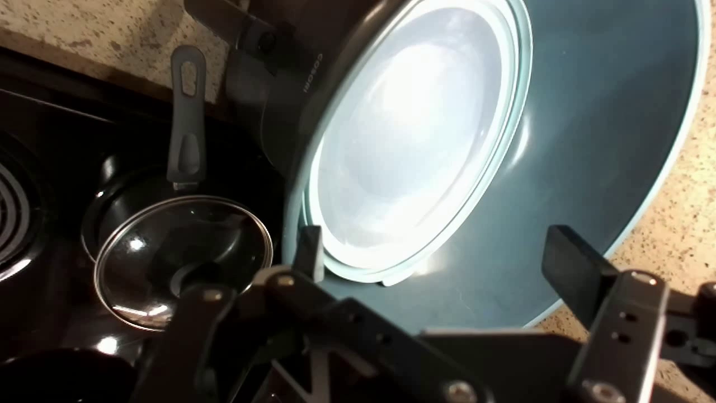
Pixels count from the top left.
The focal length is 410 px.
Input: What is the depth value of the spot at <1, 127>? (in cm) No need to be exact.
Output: 41
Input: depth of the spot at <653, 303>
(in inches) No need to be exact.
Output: 4
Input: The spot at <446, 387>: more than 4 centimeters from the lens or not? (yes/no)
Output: Yes
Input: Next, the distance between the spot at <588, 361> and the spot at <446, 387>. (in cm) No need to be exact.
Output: 3
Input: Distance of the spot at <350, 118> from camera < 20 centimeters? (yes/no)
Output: No
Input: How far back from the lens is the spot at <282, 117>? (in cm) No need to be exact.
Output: 39
